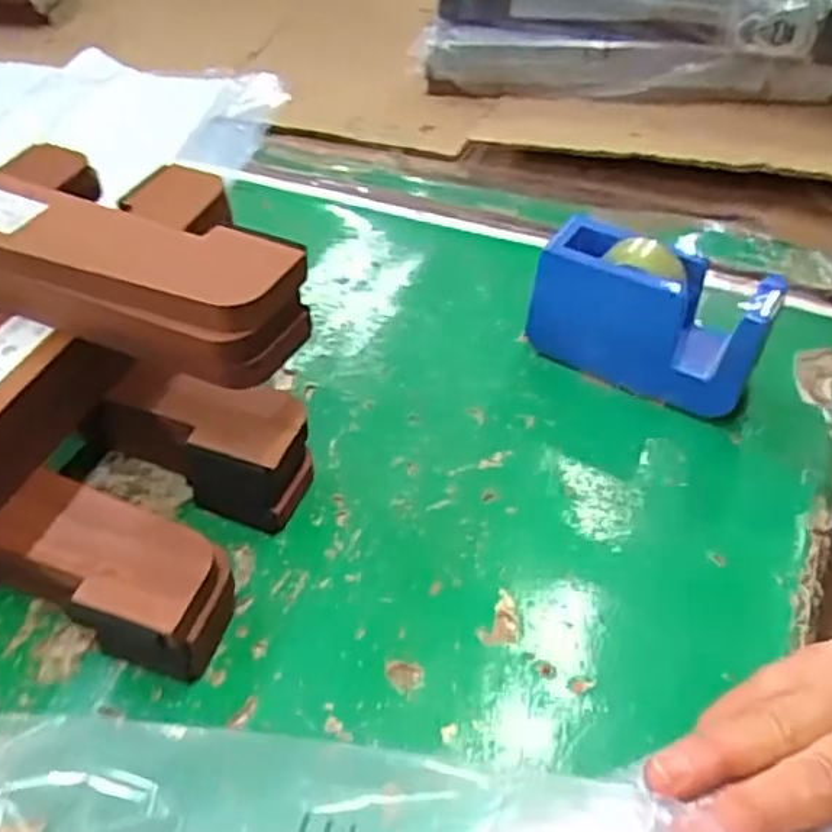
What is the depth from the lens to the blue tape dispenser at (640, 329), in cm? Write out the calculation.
Edges: (533, 280), (762, 351)
Physical span parallel to the image plane ≈ 14.1 cm
Span in the image = sqrt((762 - 533)^2 + (351 - 280)^2) = 240 px
Focal length ≈ 820 px
Distance from the camera = focal length * physical span / span in the image = 820 * 14.1 / 240 = 48.2 cm
